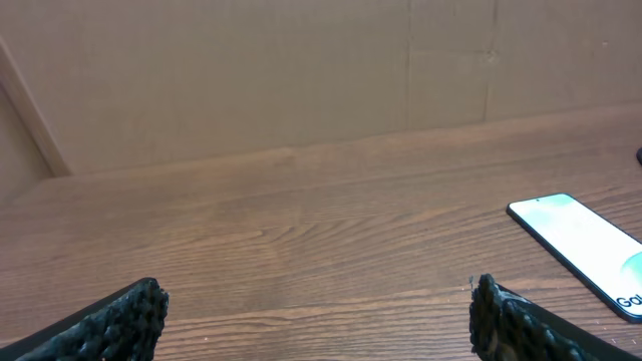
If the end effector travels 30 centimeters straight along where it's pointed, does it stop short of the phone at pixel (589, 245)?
No.
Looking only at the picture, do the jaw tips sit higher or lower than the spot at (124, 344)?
In the picture, the jaw tips appear higher than the spot at (124, 344).
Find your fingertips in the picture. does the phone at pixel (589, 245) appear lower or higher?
The phone at pixel (589, 245) is higher in the picture.
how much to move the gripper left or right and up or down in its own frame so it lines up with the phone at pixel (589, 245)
Go 25.7 centimeters right and 11.9 centimeters down.
